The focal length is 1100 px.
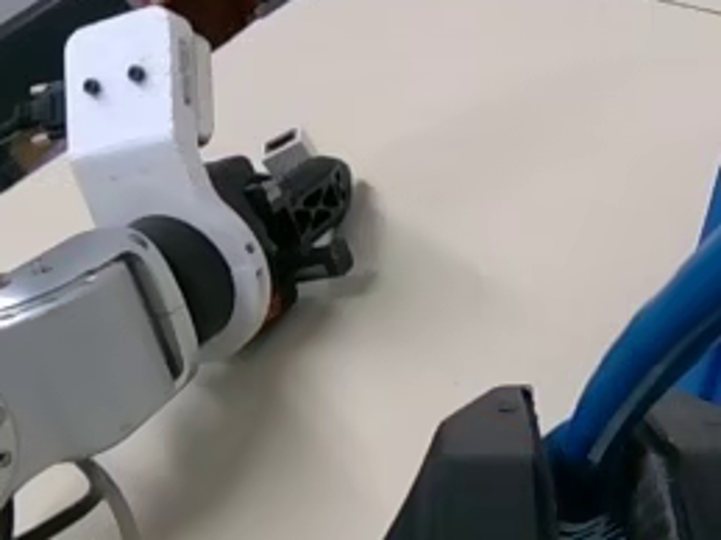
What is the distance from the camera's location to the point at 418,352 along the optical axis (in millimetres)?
359

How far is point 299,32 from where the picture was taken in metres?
0.685

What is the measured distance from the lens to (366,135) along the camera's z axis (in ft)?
1.674

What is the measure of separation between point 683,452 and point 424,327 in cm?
29.2

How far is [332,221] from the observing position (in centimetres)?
43.2

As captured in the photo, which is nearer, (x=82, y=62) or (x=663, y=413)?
(x=663, y=413)

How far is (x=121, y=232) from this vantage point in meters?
0.342

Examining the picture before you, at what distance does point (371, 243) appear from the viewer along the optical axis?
1.400ft

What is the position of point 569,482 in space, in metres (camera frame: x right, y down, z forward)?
(0.017, 0.018, 0.089)

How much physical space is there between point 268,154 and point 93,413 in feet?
0.510

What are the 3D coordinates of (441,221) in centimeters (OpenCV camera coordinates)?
(3.1, -1.8, 41.5)

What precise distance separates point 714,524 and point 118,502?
0.328 meters

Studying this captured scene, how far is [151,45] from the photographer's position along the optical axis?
357mm

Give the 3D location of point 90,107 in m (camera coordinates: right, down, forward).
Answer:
(-0.084, -0.050, 0.355)

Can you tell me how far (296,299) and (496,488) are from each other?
34.8 cm

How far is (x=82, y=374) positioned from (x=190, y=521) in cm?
6.0

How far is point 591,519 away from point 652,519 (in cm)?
1.5

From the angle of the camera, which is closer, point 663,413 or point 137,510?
point 663,413

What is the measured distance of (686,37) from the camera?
43.4cm

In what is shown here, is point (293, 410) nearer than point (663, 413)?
No

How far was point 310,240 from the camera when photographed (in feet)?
1.373
